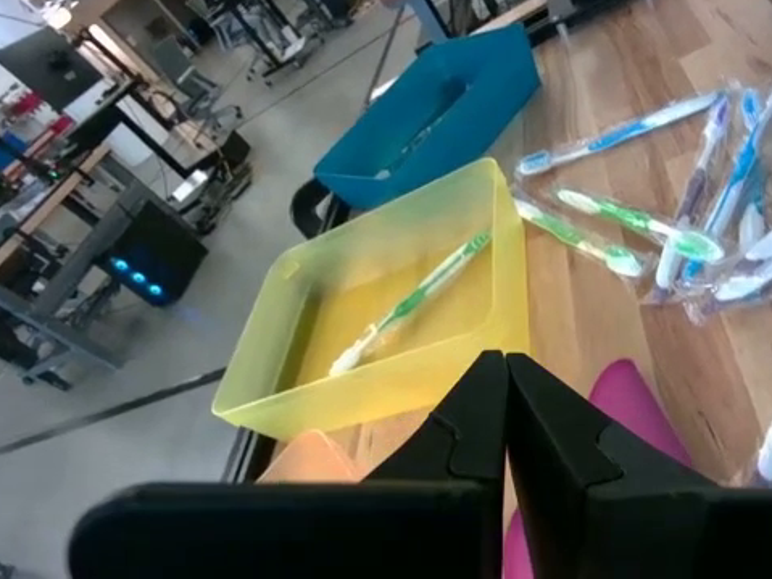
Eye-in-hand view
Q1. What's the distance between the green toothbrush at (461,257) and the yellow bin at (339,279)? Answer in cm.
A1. about 15.2cm

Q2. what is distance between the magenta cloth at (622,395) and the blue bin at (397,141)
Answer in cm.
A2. about 55.0cm

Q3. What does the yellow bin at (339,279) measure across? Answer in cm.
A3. about 27.9cm

